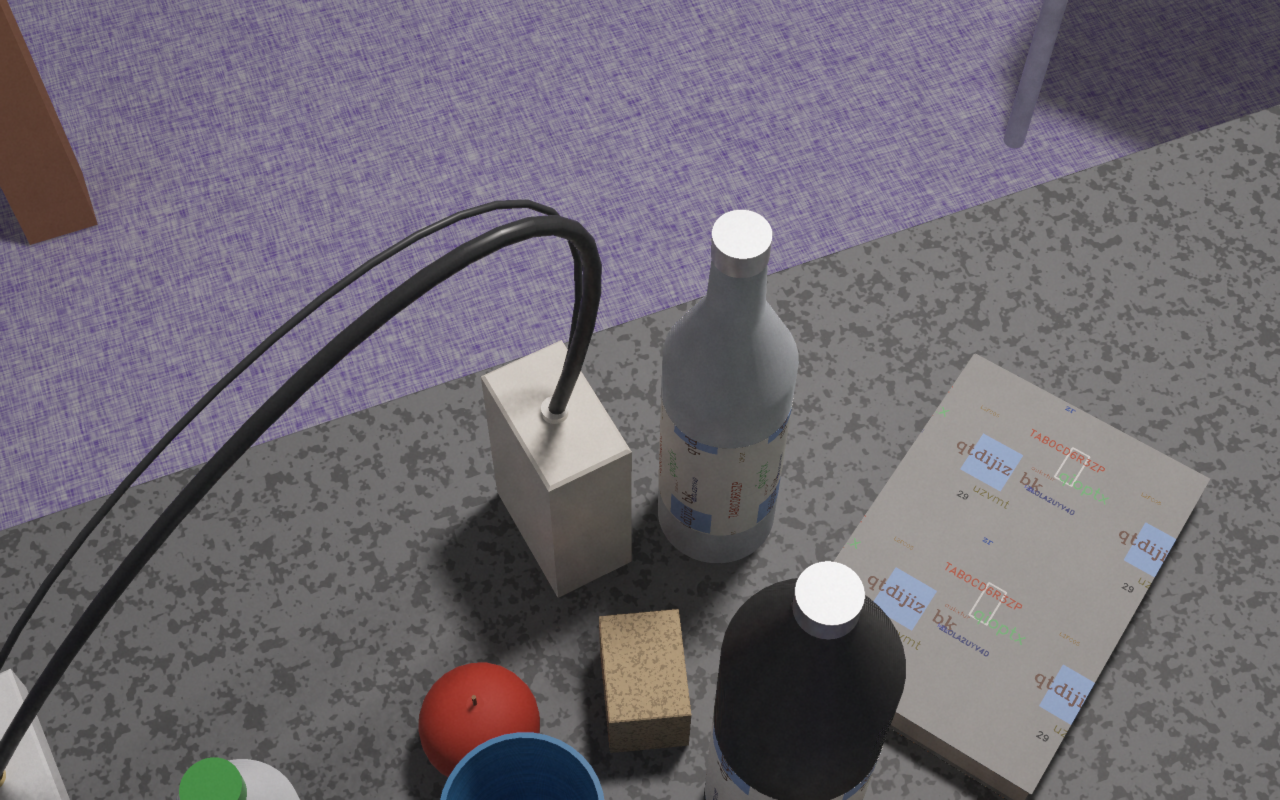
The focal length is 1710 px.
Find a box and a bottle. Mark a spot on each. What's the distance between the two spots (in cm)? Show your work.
Box: pixel (644, 681), depth ~ 99.6 cm
Bottle: pixel (726, 403), depth ~ 92.9 cm
Gap across the image ~ 16.8 cm
Depth gap = 99.6 - 92.9 = 6.7 cm
Straight-line distance = sqrt(gap across the image**2 + depth gap**2) = sqrt(16.8**2 + 6.7**2) = 18.1 cm
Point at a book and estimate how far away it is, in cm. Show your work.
Location: (1013, 568)
Edges: (871, 505), (1116, 644)
Span in the image = sqrt((1116 - 871)**2 + (644 - 505)**2) = 282 px
Physical span ~ 17.0 cm
Distance from the camera = focal length * physical span / span in the image = 1710 * 17.0 / 282 = 103.1 cm
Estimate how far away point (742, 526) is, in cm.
105.4
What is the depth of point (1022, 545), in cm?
106.9
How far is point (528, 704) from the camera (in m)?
0.989
